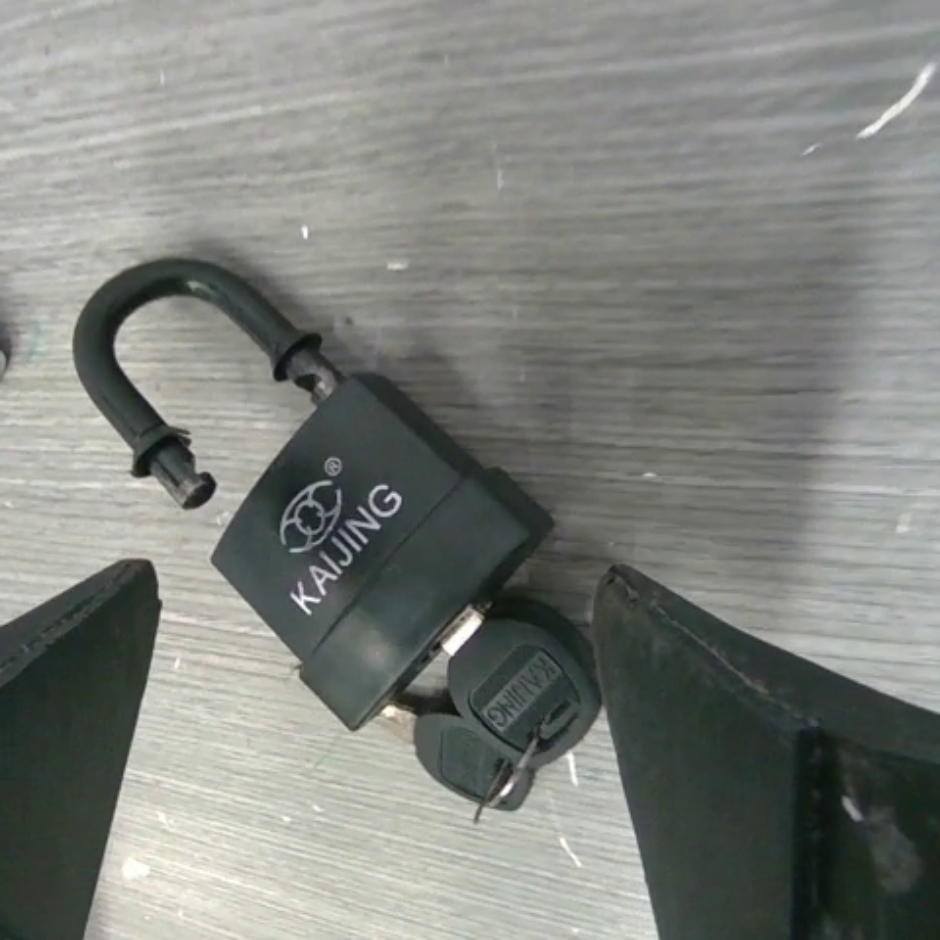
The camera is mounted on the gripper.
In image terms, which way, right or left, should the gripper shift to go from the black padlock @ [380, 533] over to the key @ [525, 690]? right
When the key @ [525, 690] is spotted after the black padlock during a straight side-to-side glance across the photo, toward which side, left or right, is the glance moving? right
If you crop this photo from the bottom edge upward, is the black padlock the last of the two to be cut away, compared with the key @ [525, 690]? yes
